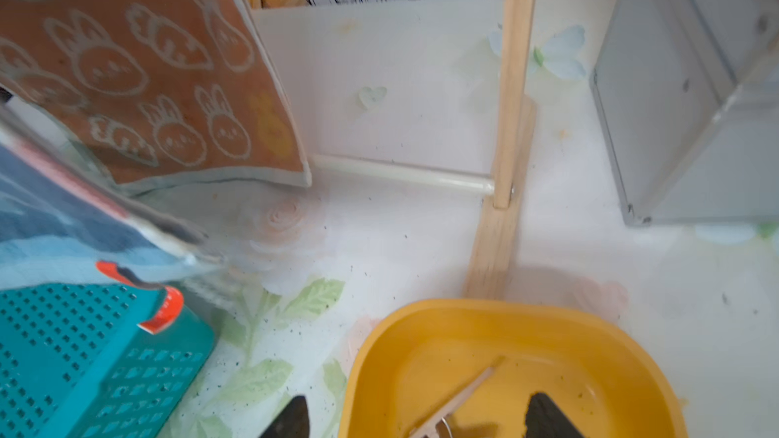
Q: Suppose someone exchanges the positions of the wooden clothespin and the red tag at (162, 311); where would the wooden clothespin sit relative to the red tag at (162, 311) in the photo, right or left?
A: left
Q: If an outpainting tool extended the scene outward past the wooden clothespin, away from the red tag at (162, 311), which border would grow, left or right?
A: right
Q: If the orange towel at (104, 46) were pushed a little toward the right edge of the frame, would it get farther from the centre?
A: no
